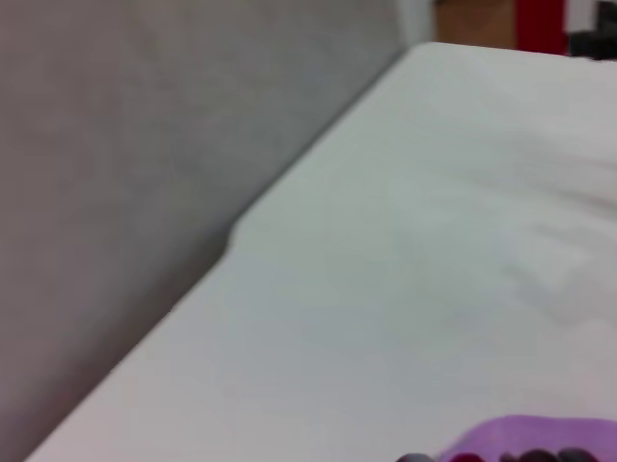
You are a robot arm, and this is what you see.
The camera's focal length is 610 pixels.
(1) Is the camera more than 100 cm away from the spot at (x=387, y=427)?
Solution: no
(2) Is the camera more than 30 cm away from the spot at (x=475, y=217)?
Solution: yes
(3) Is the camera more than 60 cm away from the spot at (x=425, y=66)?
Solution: yes
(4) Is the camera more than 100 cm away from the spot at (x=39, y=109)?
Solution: no
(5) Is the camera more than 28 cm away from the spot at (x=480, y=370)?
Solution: yes
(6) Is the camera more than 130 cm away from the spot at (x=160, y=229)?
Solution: no
